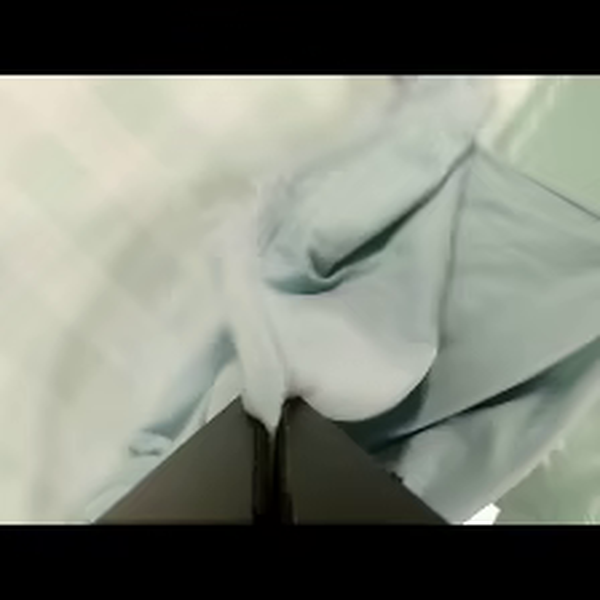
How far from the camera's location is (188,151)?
0.420 meters

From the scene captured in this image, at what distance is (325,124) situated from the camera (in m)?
0.462

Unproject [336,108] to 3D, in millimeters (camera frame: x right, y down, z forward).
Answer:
(41, -147, 466)

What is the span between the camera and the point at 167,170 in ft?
1.357

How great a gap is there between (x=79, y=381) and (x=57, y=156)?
5.36 inches

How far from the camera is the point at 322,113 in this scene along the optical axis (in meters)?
0.461

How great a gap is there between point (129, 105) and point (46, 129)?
54 millimetres

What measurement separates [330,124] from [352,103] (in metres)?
0.026

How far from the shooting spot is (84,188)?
1.288ft

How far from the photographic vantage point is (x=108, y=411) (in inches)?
15.42

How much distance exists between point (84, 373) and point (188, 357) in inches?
2.56

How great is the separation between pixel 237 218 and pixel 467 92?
22.8 cm

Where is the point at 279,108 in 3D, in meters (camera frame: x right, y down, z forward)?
(0.000, -0.141, 0.448)

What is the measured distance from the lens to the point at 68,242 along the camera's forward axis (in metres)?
0.388

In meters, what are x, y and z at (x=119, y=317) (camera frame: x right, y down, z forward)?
(-0.099, 0.004, 0.398)

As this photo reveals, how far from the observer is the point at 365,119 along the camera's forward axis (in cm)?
47.7

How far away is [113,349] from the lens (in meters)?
0.395
